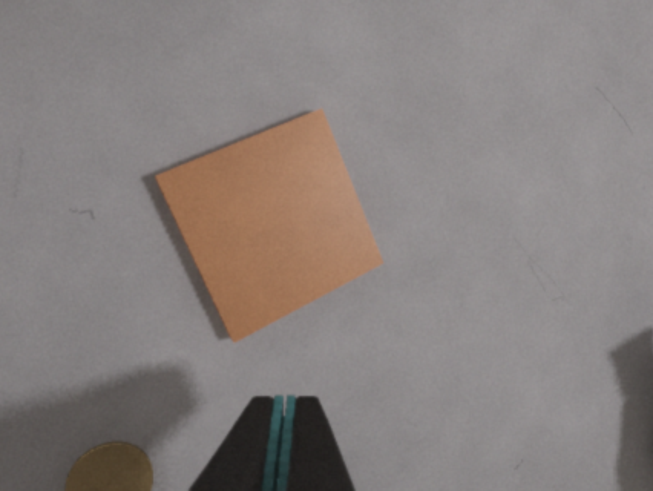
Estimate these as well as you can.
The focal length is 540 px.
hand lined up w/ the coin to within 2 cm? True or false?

false

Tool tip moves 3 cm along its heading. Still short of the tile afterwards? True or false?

true

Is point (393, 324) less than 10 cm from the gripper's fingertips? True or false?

true

